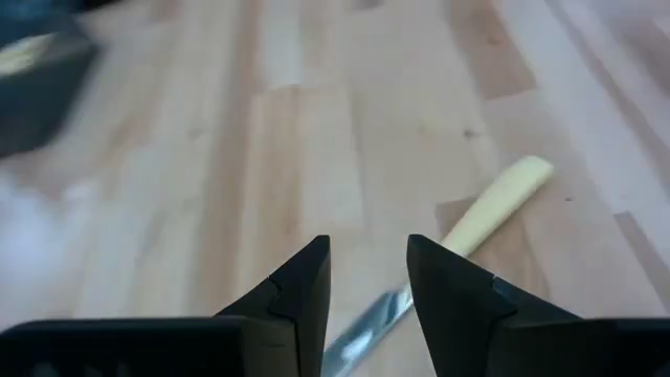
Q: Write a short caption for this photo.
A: Black gripper over a pale-handled utensil on wood
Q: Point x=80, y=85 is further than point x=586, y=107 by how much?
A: 173 mm.
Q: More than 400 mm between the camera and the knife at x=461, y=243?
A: Nope.
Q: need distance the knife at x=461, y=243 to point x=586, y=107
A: 129 mm.
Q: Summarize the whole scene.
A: A utensil with a pale yellowish handle and a shiny metal end lies diagonally on a light wooden surface. Two black gripper fingers reach in from the bottom edge, and part of a blurry dark container is visible at the upper left.
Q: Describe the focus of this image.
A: Soft and blurry, especially toward the left
